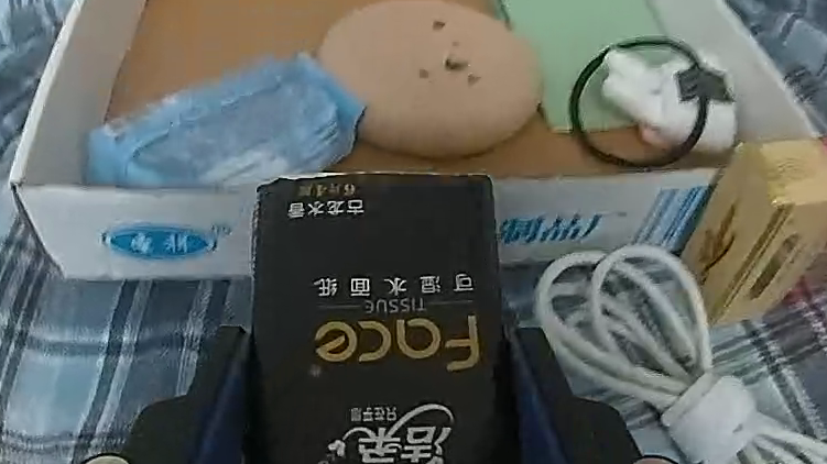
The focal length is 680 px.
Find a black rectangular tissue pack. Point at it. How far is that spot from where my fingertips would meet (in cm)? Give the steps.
Where the fingertips would meet: pixel (378, 345), depth ≈ 13.1 cm
Black rectangular tissue pack: pixel (378, 335), depth ≈ 11.3 cm
Ahead = object depth - fingertip depth = 11.3 - 13.1 = -1.8 cm
Right of the fingertips ≈ 0.0 cm
Down from the fingertips ≈ -0.6 cm
Distance = √(ahead² + right² + down²) = √((-1.8)² + 0.0² + (-0.6)²) = 1.9 cm
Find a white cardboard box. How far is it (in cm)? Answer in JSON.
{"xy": [161, 247], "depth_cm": 17.4}
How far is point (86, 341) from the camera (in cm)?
17.4
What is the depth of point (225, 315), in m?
0.18
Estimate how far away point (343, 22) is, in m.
0.25
